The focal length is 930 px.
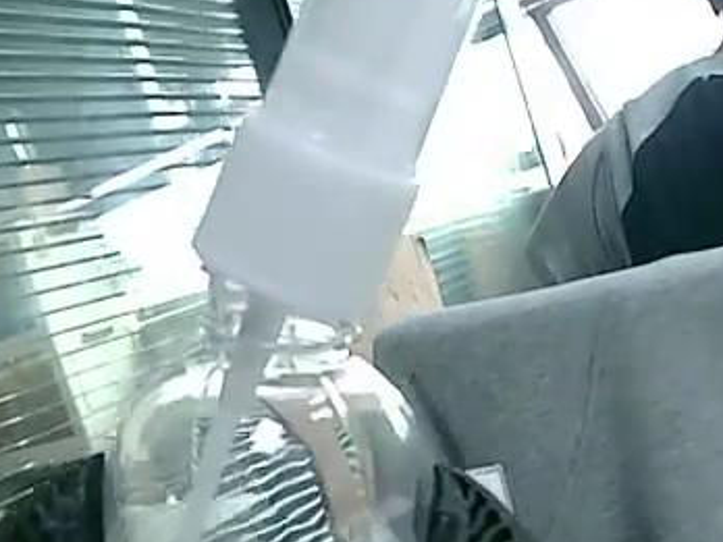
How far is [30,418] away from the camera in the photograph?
0.864m

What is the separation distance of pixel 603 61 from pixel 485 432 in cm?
162.8

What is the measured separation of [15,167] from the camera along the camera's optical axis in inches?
36.41

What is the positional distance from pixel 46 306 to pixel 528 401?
0.547 meters

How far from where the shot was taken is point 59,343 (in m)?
0.907

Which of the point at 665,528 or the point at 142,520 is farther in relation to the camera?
the point at 665,528

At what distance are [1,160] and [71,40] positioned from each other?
0.186 metres

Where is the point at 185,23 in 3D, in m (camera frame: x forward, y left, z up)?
(1.169, 0.216, 0.302)

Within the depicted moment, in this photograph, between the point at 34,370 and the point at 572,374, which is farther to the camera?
the point at 34,370

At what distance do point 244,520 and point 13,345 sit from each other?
820 mm

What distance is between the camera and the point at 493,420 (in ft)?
1.848

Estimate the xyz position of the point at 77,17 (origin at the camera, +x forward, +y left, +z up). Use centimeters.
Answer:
(104.5, 31.3, 27.8)

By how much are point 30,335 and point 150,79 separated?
1.183 ft

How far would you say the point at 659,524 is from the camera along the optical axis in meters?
0.505

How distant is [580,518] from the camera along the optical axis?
1.766 feet

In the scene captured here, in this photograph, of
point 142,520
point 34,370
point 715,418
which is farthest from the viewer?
point 34,370

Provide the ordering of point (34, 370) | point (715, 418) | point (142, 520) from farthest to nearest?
point (34, 370) > point (715, 418) > point (142, 520)

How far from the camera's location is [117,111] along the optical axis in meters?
1.043

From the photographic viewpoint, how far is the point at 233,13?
124.5 centimetres

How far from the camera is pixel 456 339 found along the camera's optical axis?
0.571m

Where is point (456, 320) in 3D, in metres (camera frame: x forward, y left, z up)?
(0.573, -0.057, -0.030)
